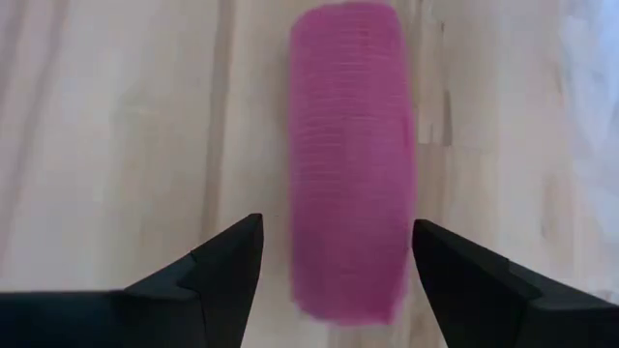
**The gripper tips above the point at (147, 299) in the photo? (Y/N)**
Y.

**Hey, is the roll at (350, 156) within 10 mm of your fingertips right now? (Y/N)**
N.

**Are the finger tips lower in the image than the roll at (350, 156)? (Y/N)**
Y.

